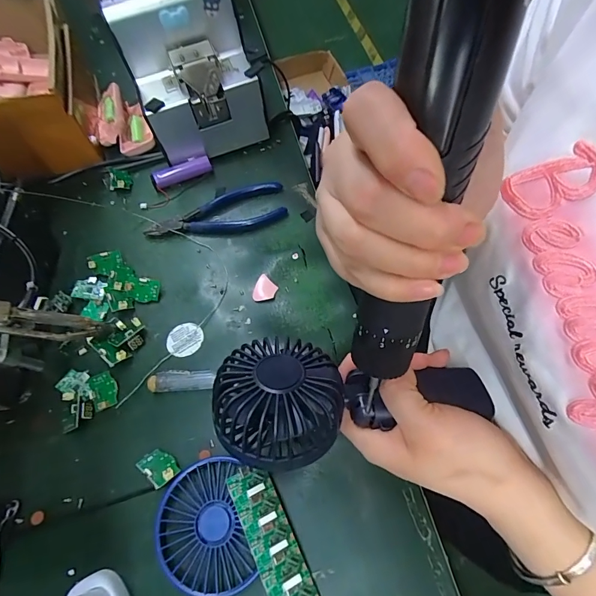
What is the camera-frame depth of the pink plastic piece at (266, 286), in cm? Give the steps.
Edges: (267, 275), (254, 301)
Real size across the view ≈ 2.8 cm
Size in pixels = sqrt((267 - 254)^2 + (301 - 275)^2) = 29 px
Focal length ≈ 370 px
Distance from the camera = focal length * real size / size in pixels = 370 * 2.8 / 29 = 35.7 cm
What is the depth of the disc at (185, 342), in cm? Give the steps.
Edges: (166, 340), (203, 340)
Real size across the view ≈ 3.5 cm
Size in pixels = 203 - 166 = 37 px
Distance from the camera = focal length * real size / size in pixels = 370 * 3.5 / 37 = 35.0 cm
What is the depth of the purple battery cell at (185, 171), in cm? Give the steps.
Edges: (153, 183), (210, 162)
Real size across the view ≈ 7.2 cm
Size in pixels = sqrt((210 - 153)^2 + (183 - 162)^2) = 61 px
Distance from the camera = focal length * real size / size in pixels = 370 * 7.2 / 61 = 43.7 cm
